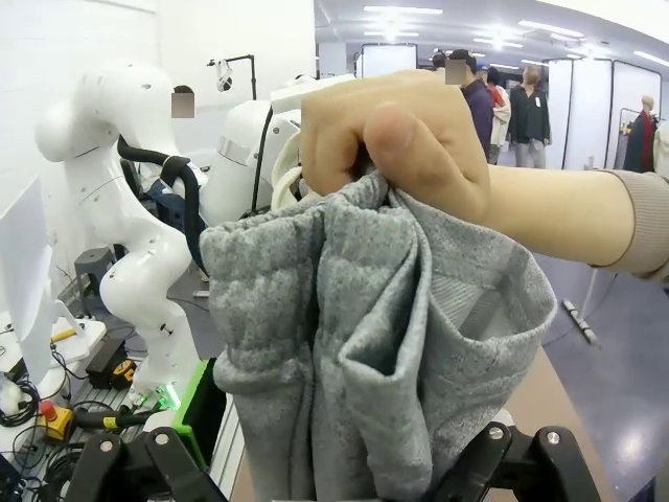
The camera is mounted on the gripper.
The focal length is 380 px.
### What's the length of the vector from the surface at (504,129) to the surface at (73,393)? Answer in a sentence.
The direct distance between the surface at (504,129) and the surface at (73,393) works out to 4.14 m.

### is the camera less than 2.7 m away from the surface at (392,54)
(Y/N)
N

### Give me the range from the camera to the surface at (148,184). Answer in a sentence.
The depth at the surface at (148,184) is 2.67 m.

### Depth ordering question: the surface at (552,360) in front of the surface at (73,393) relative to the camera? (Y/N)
N

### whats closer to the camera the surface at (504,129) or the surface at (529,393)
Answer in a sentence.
Between the surface at (504,129) and the surface at (529,393), the one closer to the camera is the surface at (529,393).

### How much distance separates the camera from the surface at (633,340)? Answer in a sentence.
The distance from the camera to the surface at (633,340) is 1.87 m.

